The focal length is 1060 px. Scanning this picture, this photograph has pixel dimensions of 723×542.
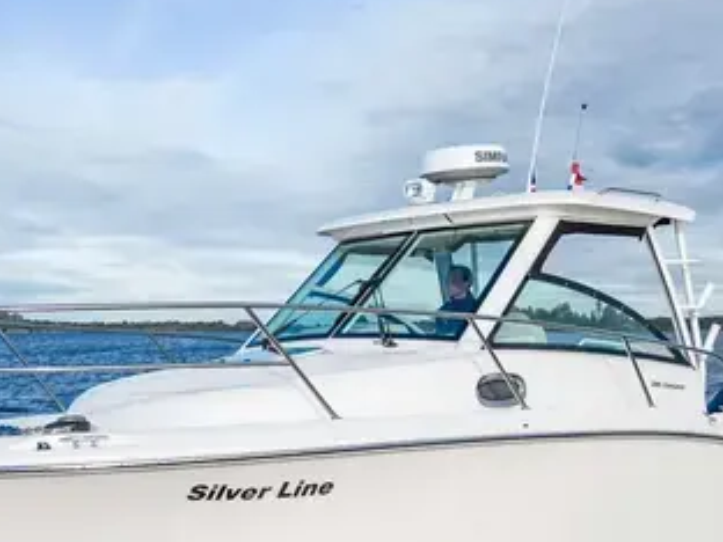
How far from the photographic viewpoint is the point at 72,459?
202 inches

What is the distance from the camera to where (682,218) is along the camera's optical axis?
838cm

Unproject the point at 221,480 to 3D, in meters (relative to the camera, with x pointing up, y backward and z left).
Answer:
(-1.07, -5.33, 0.72)

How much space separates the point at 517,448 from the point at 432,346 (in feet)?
3.47

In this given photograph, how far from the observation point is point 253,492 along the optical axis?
17.7 feet

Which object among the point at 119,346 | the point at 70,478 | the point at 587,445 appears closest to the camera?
the point at 70,478

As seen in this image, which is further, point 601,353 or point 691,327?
point 691,327

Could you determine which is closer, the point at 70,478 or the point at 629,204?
the point at 70,478

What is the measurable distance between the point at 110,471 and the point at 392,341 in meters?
2.39

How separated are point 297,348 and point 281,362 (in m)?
0.48

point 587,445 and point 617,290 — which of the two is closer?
point 587,445

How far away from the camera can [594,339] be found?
726 cm

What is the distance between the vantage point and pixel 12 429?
6389mm

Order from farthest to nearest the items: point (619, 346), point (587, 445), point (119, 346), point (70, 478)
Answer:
point (119, 346), point (619, 346), point (587, 445), point (70, 478)

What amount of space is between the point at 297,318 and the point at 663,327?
9.10 ft

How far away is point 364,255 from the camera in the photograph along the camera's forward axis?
7.75 meters

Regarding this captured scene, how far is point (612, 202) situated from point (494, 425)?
7.61ft

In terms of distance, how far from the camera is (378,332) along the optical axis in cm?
714

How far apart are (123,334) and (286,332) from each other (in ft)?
6.18

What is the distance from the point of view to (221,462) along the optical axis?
527cm

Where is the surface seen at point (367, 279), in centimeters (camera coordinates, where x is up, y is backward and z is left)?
(-6, -756, -3)

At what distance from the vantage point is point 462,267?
24.1ft

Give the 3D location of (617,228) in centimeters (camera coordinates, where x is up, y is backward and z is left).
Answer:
(30, -791, -184)
